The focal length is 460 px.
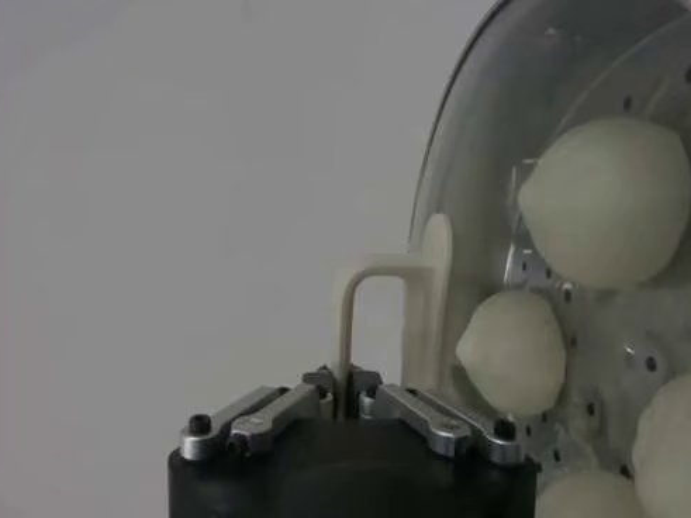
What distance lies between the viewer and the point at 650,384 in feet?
0.69

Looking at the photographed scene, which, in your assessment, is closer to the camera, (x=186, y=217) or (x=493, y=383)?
(x=493, y=383)

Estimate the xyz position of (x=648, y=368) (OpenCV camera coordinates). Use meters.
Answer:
(0.136, 0.049, 0.215)

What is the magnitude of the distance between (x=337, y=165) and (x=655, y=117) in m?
0.29

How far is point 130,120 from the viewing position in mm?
429

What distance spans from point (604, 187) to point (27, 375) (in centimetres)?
53.4

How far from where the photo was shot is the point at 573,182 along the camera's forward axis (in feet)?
0.69

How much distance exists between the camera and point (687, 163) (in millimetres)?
196

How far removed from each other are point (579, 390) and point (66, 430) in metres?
0.49

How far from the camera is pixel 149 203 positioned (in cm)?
44.3

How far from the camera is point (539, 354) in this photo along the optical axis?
0.27m

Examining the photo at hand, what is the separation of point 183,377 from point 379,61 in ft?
1.26

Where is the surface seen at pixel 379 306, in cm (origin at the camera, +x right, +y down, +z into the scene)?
(3.5, 5.1, 50.3)

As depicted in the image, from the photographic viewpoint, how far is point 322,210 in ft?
1.55

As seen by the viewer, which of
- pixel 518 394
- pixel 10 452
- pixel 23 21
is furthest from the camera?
pixel 10 452

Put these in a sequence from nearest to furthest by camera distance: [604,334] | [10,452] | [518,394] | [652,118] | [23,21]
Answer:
[652,118], [604,334], [518,394], [23,21], [10,452]

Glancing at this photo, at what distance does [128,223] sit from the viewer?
44.3 centimetres

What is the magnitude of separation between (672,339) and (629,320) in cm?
2.5

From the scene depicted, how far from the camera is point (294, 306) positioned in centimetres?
48.8

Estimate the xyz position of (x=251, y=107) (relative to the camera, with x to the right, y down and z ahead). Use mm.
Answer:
(-92, -147, 445)

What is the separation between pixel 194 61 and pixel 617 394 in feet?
1.39

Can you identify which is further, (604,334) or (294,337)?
(294,337)
